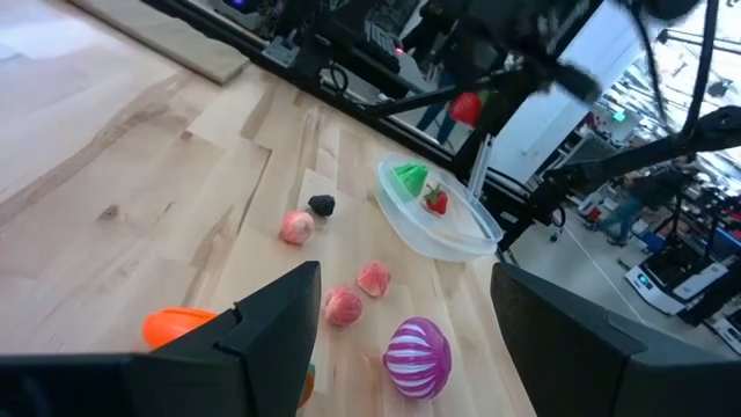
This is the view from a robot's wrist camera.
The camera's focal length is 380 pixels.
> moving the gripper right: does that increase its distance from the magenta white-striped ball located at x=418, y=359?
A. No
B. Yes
A
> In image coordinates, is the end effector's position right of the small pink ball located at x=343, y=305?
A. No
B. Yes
B
